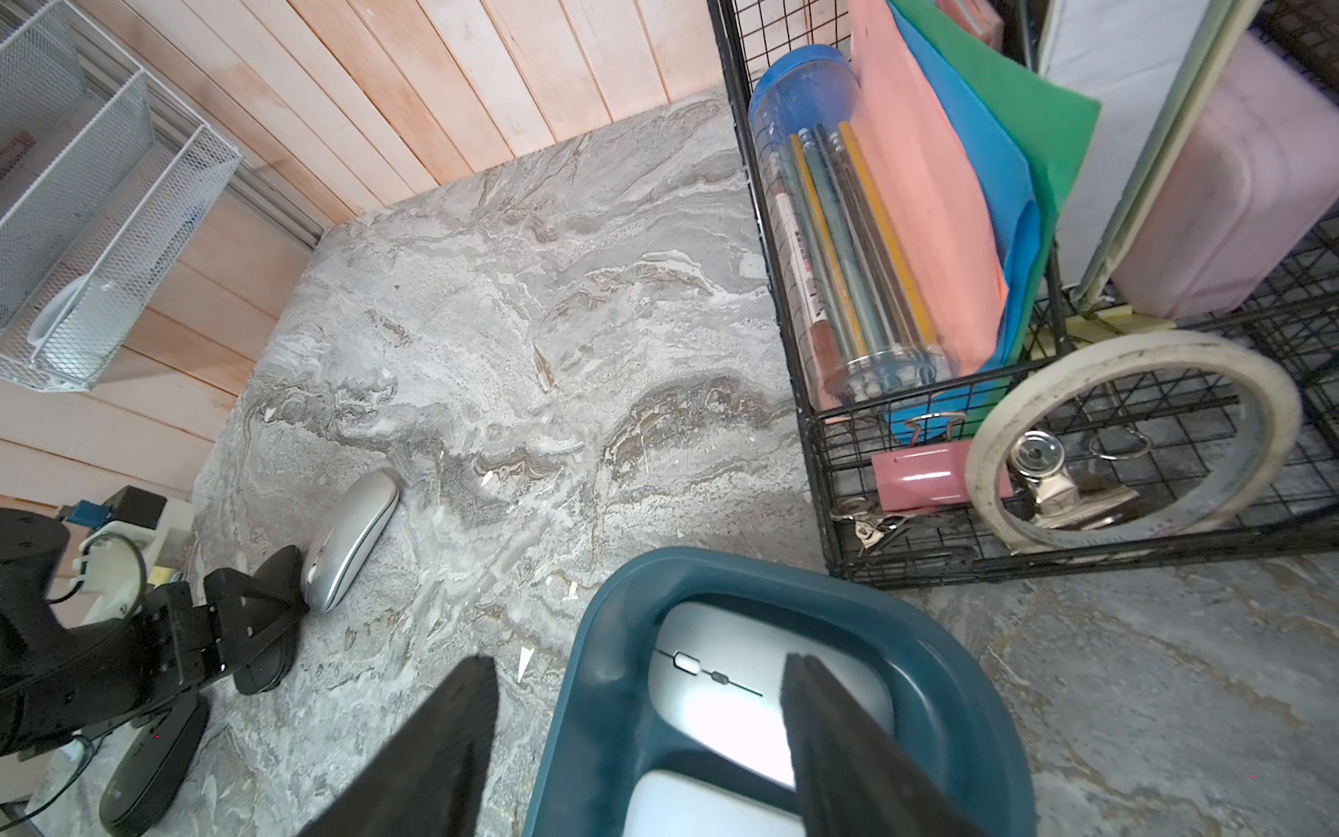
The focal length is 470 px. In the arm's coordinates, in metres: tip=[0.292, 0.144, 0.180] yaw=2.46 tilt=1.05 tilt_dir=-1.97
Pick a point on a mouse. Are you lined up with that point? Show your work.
Mouse: pixel (718, 658)
Where the gripper would land, going straight down: (782, 691)
Error right in the image ≈ -0.028 m
Error up in the image ≈ 0.012 m
Image right, in the arm's axes = (cos(yaw), sin(yaw)) = (cos(2.46), sin(2.46)) = (-0.777, 0.630)
Image up, in the arm's axes = (-sin(yaw), cos(yaw)) = (-0.630, -0.777)
Move = error right · image right + error up · image up = -0.028 · (-0.777, 0.630) + 0.012 · (-0.630, -0.777) = (0.014, -0.027) m
Goal = tip + move = (0.292, 0.144) + (0.014, -0.027) = (0.306, 0.117) m
Distance to move = √(0.014² + (-0.027)²) = 0.030 m
Lined up (within 0.02 m)? 0.030 ≥ 0.02, so no
